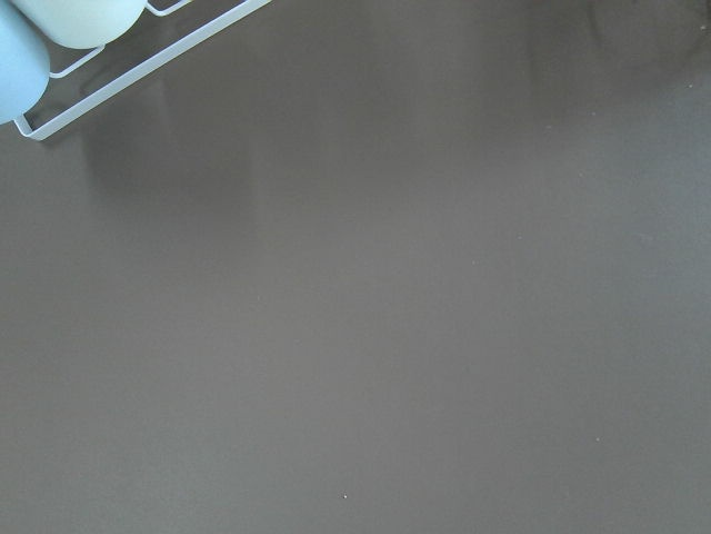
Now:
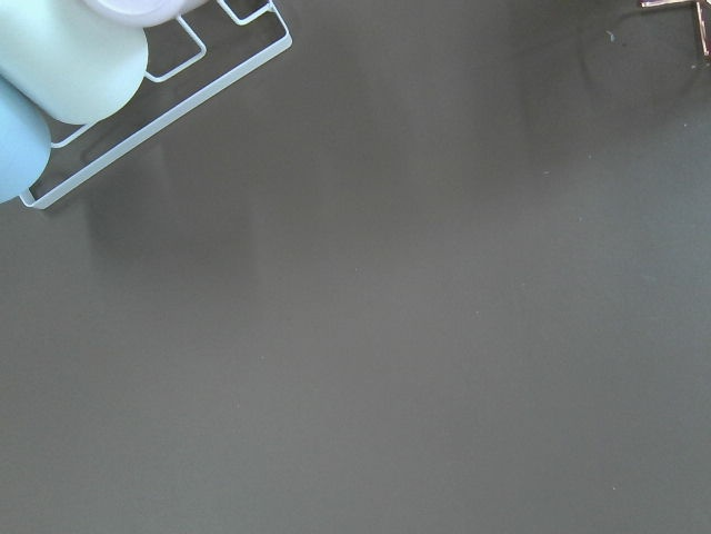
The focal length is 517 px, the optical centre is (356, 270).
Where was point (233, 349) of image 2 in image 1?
[228, 291]
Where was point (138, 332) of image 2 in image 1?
[133, 269]
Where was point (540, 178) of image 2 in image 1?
[542, 133]
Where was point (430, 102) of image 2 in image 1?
[436, 50]
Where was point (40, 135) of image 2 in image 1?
[39, 59]
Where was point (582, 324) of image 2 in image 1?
[574, 281]
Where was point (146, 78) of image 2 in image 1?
[147, 9]
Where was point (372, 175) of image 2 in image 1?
[374, 122]
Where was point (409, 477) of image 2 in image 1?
[395, 423]
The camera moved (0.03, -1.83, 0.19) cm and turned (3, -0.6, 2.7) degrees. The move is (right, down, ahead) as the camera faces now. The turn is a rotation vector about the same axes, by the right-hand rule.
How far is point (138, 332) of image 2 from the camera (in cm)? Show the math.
Same point in image 1: (133, 269)
Lens distortion: small
Without the rotation = (133, 269) rotated by (-3, 0.6, -2.7) degrees = (140, 306)
Disparity in y = 306 - 332 = -26 px
Pixels from centre = 306 - 270 = 36 px
Depth = (focal length * move down - pixels from centre * move ahead) / disparity = (517 * (-1.83) - 36 * 0.19) / (-26) = (-946.11 - 6.84) / (-26) = -952.95 / (-26) = 36.7 cm
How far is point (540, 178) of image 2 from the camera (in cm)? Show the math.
Same point in image 1: (542, 133)
Lens distortion: small
Without the rotation = (542, 133) rotated by (-3, 0.6, -2.7) degrees = (540, 153)
Disparity in y = 153 - 178 = -25 px
Pixels from centre = 153 - 270 = -117 px
Depth = (focal length * move down - pixels from centre * move ahead) / disparity = (517 * (-1.83) - (-117) * 0.19) / (-25) = (-946.11 - (-22.23)) / (-25) = -923.88 / (-25) = 37.0 cm
